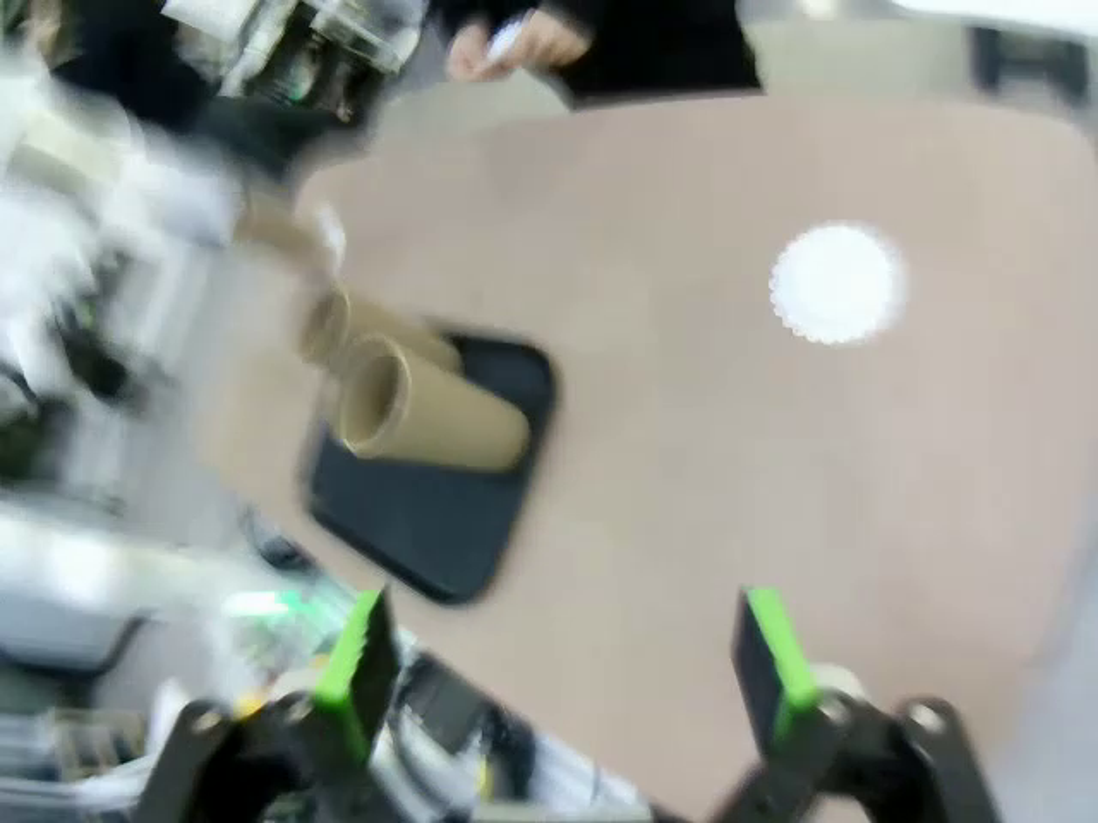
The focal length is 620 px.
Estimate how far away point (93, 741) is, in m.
2.38
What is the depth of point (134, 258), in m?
3.31
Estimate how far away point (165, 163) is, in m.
3.24
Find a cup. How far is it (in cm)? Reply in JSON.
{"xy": [402, 407], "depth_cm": 43.3}
